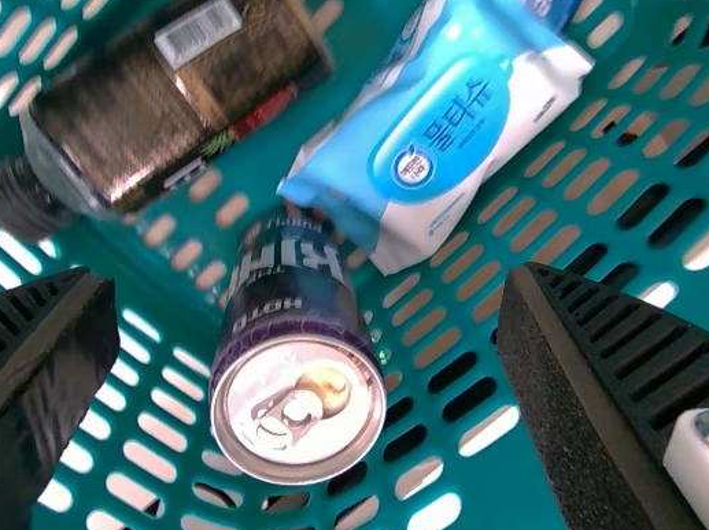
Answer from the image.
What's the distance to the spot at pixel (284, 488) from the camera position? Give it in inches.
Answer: ~9.4 inches
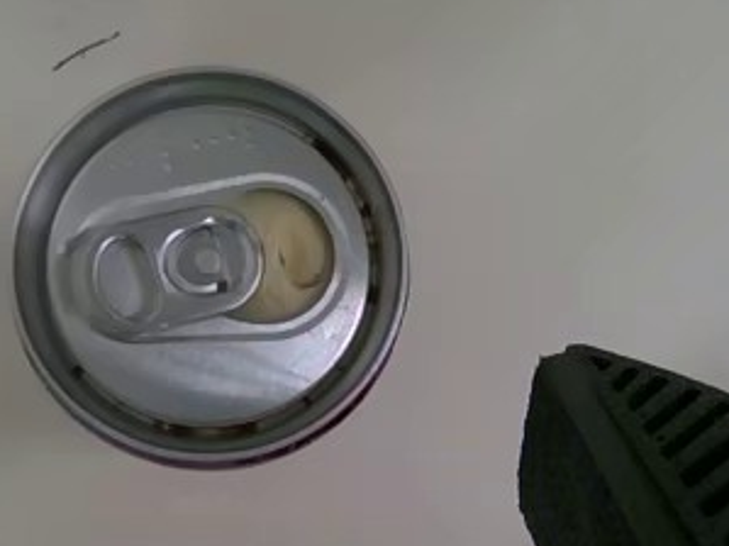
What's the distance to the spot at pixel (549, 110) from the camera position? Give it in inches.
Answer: ~12.0 inches
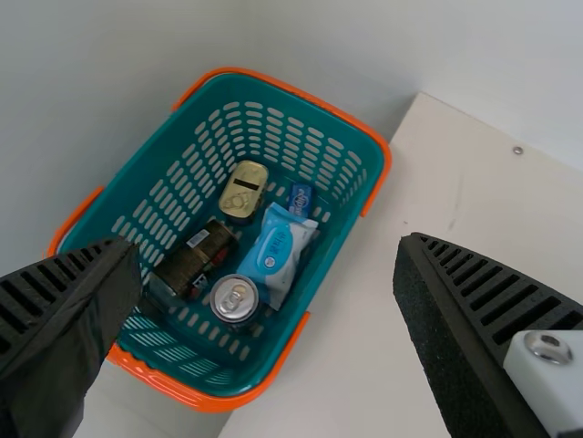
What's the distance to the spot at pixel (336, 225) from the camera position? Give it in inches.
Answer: ~18.7 inches
